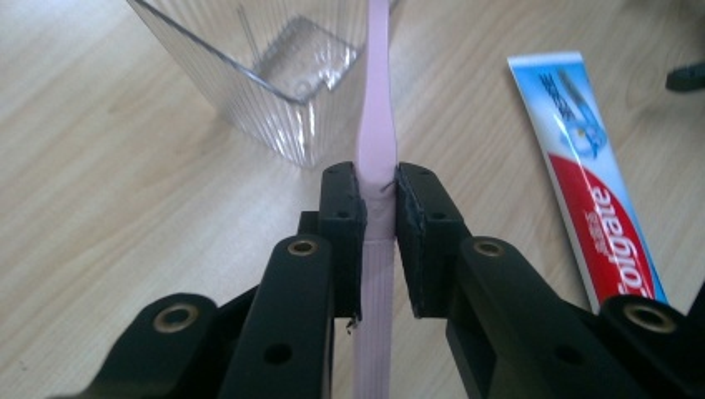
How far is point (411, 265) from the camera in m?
0.089

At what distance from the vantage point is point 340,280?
3.29 inches

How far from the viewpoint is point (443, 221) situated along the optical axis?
80mm

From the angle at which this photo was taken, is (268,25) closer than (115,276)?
No

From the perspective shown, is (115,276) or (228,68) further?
(115,276)

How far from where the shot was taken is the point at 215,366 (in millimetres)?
61

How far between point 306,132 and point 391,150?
70 mm

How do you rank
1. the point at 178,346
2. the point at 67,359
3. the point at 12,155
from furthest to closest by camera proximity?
1. the point at 12,155
2. the point at 67,359
3. the point at 178,346

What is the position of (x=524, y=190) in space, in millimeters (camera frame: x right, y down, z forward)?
(120, -7, 251)

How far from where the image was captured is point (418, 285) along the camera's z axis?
0.084 m

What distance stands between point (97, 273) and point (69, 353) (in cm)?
4.7

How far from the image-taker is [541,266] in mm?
240

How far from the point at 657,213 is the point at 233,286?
0.295 m

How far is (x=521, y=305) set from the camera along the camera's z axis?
6.1cm

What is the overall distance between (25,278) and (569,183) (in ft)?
1.122

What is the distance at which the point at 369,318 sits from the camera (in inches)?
4.20

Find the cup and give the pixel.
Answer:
(268, 75)

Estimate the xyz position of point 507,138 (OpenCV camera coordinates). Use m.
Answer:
(0.112, -0.044, 0.260)
